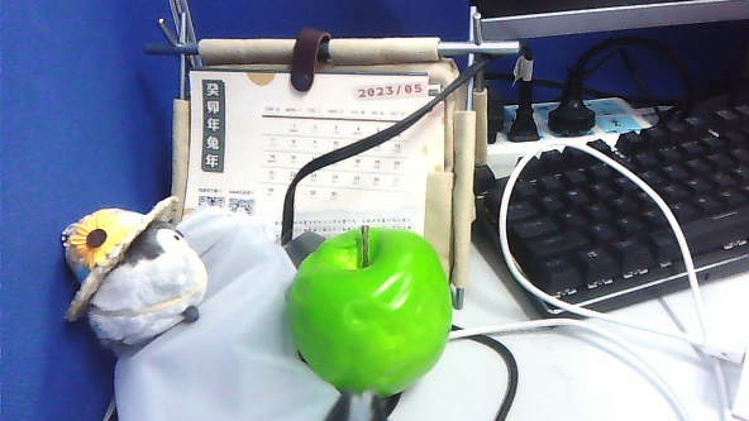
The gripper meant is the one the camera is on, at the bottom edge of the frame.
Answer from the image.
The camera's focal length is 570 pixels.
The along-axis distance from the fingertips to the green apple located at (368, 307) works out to 129 mm.
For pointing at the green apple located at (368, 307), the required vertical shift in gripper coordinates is down.
